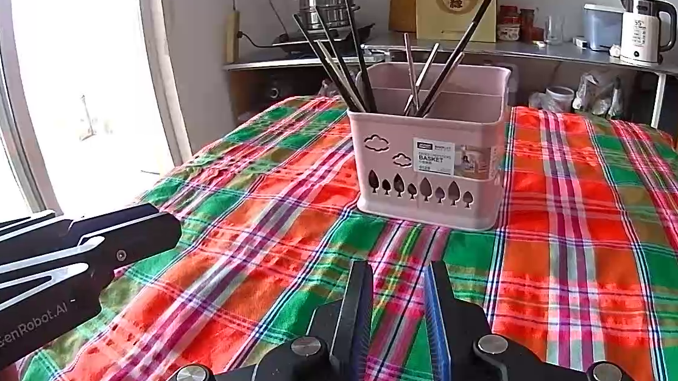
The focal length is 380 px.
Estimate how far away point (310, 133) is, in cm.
60.9
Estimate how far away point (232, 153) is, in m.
0.55
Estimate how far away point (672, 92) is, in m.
1.07
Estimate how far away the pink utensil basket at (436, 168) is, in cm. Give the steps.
True span ≈ 14.5 cm
Edge pixels: (353, 142), (503, 149)
Span in the image = √((503 − 353)² + (149 − 142)²) = 150 px
Distance from the camera = focal length × true span / span in the image = 380 × 14.5 / 150 = 36.7 cm
